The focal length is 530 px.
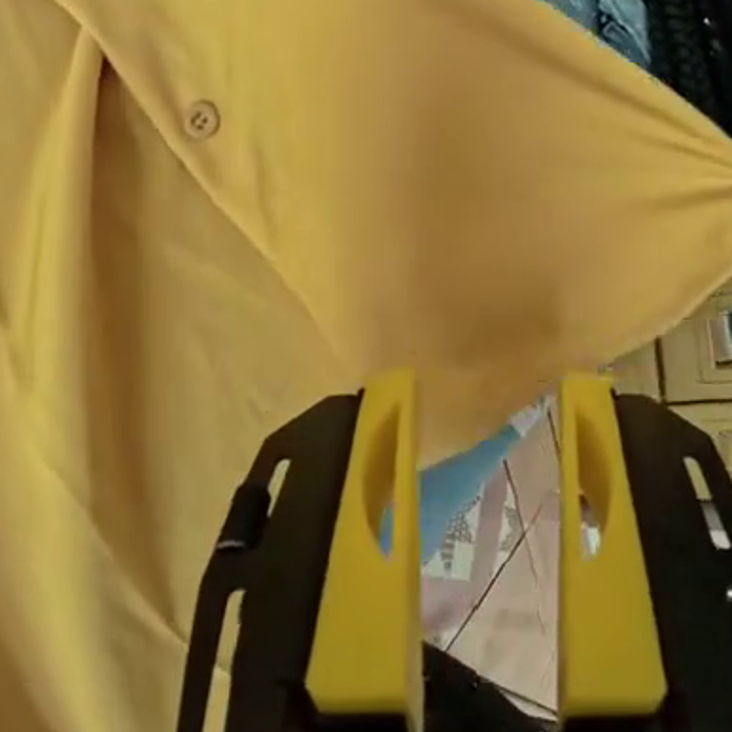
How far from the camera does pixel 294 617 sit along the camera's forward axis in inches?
2.86

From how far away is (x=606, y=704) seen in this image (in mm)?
54

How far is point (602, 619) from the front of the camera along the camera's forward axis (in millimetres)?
64

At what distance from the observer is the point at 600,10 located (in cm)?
76.2

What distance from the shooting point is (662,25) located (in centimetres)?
68.6

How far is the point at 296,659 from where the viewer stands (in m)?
0.067

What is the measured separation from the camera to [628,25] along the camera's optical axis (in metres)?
0.730

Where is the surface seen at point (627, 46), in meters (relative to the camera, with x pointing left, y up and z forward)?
(-0.415, 0.556, 0.742)

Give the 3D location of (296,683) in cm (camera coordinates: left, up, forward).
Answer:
(1.1, -4.2, 6.4)

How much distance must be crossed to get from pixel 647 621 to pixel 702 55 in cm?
92.2

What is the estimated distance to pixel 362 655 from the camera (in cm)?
6.6

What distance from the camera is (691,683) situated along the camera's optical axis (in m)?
0.052

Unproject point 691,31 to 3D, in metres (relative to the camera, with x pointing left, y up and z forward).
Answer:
(-0.487, 0.552, 0.650)

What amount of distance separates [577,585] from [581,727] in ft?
0.069

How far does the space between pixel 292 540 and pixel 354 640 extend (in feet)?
0.070
